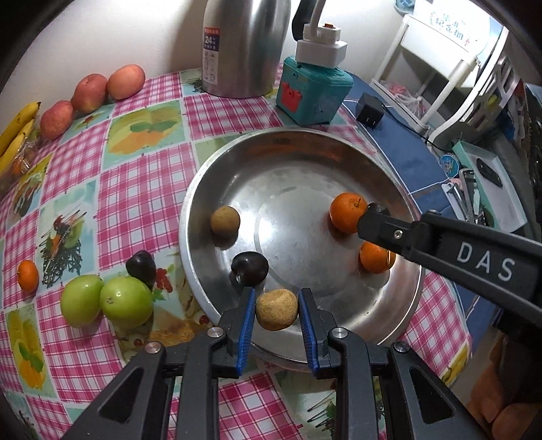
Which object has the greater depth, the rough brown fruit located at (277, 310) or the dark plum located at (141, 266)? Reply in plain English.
Depth comparison of the rough brown fruit located at (277, 310) and the dark plum located at (141, 266): the farther is the dark plum.
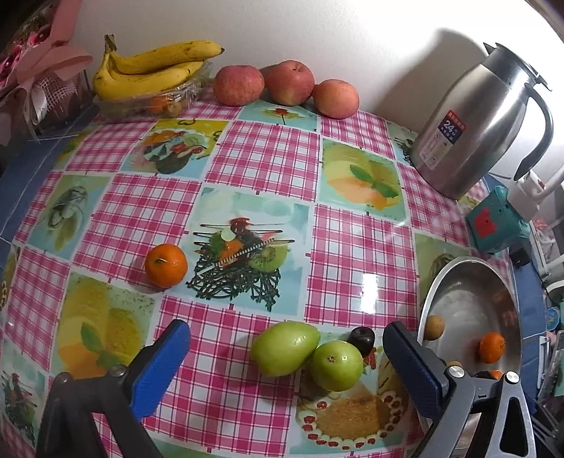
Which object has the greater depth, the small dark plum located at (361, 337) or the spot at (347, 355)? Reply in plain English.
Depth comparison of the small dark plum located at (361, 337) and the spot at (347, 355): the farther is the small dark plum located at (361, 337).
